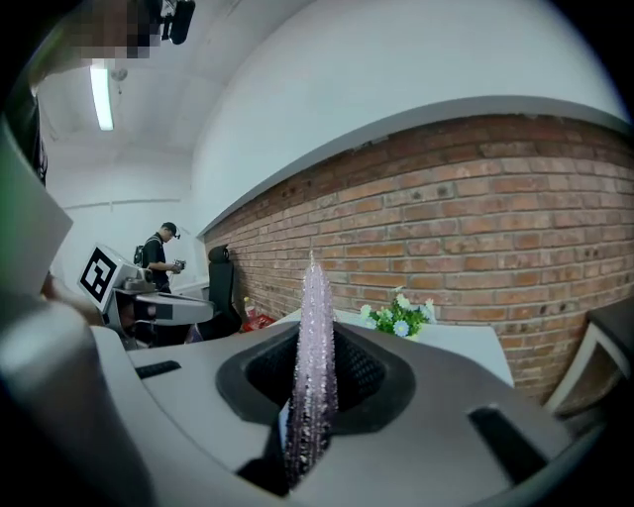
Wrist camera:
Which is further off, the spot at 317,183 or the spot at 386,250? spot at 317,183
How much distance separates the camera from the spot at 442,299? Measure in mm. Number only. 405
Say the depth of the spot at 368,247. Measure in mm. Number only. 554
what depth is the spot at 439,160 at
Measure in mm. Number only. 359
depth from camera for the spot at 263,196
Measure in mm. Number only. 935
